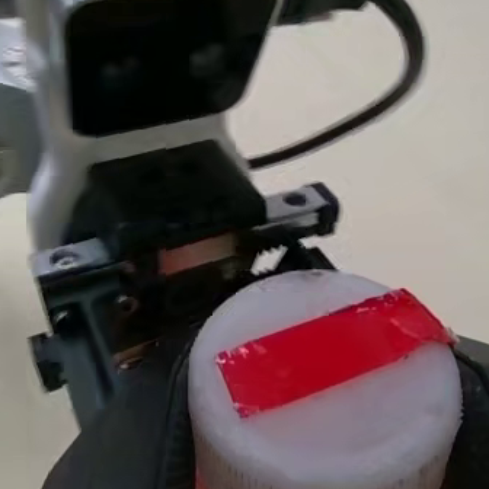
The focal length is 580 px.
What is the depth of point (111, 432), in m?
0.069
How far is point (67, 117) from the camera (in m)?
0.131
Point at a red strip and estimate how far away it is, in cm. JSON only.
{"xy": [322, 367], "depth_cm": 7.7}
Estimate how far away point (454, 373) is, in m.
0.078
